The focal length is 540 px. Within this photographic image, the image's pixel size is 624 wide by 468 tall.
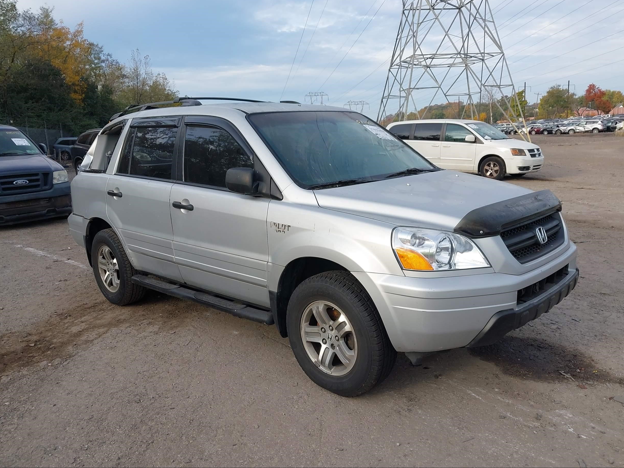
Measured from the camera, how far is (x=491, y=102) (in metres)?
33.1

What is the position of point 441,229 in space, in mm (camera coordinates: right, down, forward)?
(757, -28, 3153)

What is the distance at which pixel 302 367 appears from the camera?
3739mm

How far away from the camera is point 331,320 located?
11.6ft

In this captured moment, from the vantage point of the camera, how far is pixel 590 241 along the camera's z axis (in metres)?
7.60

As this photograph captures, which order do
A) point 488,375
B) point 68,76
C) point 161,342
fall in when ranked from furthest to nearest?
point 68,76 > point 161,342 > point 488,375

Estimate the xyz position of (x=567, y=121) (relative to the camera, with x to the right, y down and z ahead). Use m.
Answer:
(29.04, -12.74, 60.97)

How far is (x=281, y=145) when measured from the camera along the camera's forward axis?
4.06m

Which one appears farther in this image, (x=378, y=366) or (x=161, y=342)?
(x=161, y=342)

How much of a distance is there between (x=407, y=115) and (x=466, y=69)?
12.8 ft

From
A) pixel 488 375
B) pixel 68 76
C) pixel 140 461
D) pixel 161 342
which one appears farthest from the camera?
pixel 68 76

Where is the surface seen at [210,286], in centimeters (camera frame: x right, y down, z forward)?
(-83, 43, 444)

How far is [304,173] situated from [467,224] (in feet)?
4.25

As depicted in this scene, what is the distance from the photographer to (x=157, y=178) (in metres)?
4.79

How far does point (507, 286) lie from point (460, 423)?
861mm

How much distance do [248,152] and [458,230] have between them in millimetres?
1722

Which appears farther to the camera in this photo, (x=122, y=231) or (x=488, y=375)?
(x=122, y=231)

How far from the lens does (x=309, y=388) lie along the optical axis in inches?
146

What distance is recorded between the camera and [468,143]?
15.4 m

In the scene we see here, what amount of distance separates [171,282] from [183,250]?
0.56 meters

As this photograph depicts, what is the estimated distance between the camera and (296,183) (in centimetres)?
379

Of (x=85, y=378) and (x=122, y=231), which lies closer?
(x=85, y=378)

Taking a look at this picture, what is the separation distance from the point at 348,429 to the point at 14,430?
6.78 ft
